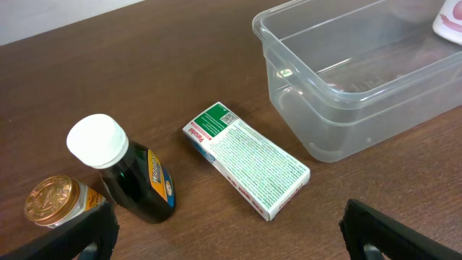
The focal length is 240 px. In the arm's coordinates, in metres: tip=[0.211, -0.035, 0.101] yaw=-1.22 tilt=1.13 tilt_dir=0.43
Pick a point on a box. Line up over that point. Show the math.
Box: at (265, 173)
Where the gripper would land: below the image
Error right in the image ≈ 0.016 m
Error up in the image ≈ 0.061 m
Image right, in the arm's axes = (cos(yaw), sin(yaw)) = (cos(-1.22), sin(-1.22)) = (0.344, -0.939)
Image up, in the arm's axes = (-sin(yaw), cos(yaw)) = (0.939, 0.344)
Move = error right · image right + error up · image up = 0.016 · (0.344, -0.939) + 0.061 · (0.939, 0.344) = (0.063, 0.006) m
Target = tip + move = (0.211, -0.035) + (0.063, 0.006) = (0.274, -0.029) m
Length of the move = √(0.063² + 0.006²) = 0.063 m
Lined up to begin with (within 0.02 m)? 0.063 ≥ 0.02, so no
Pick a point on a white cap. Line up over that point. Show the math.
White cap: at (97, 136)
Where the gripper would land: below the image
Error right in the image ≈ -0.080 m
Error up in the image ≈ 0.049 m
Image right, in the arm's axes = (cos(yaw), sin(yaw)) = (cos(-1.22), sin(-1.22)) = (0.344, -0.939)
Image up, in the arm's axes = (-sin(yaw), cos(yaw)) = (0.939, 0.344)
Move = error right · image right + error up · image up = -0.080 · (0.344, -0.939) + 0.049 · (0.939, 0.344) = (0.018, 0.092) m
Target = tip + move = (0.211, -0.035) + (0.018, 0.092) = (0.229, 0.057) m
Length of the move = √(0.018² + 0.092²) = 0.094 m
Lined up to begin with (within 0.02 m)? 0.094 ≥ 0.02, so no
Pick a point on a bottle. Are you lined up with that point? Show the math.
Bottle: at (135, 177)
Where the gripper would land: below the image
Error right in the image ≈ -0.073 m
Error up in the image ≈ 0.042 m
Image right, in the arm's axes = (cos(yaw), sin(yaw)) = (cos(-1.22), sin(-1.22)) = (0.344, -0.939)
Image up, in the arm's axes = (-sin(yaw), cos(yaw)) = (0.939, 0.344)
Move = error right · image right + error up · image up = -0.073 · (0.344, -0.939) + 0.042 · (0.939, 0.344) = (0.014, 0.083) m
Target = tip + move = (0.211, -0.035) + (0.014, 0.083) = (0.225, 0.048) m
Length of the move = √(0.014² + 0.083²) = 0.084 m
Lined up (within 0.02 m)? 0.084 ≥ 0.02, so no
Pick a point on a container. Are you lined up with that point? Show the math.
Container: at (364, 69)
Where the gripper would land: below the image
Error right in the image ≈ 0.151 m
Error up in the image ≈ 0.208 m
Image right, in the arm's axes = (cos(yaw), sin(yaw)) = (cos(-1.22), sin(-1.22)) = (0.344, -0.939)
Image up, in the arm's axes = (-sin(yaw), cos(yaw)) = (0.939, 0.344)
Move = error right · image right + error up · image up = 0.151 · (0.344, -0.939) + 0.208 · (0.939, 0.344) = (0.247, -0.070) m
Target = tip + move = (0.211, -0.035) + (0.247, -0.070) = (0.458, -0.105) m
Length of the move = √(0.247² + (-0.070)²) = 0.257 m
Lined up (within 0.02 m)? 0.257 ≥ 0.02, so no
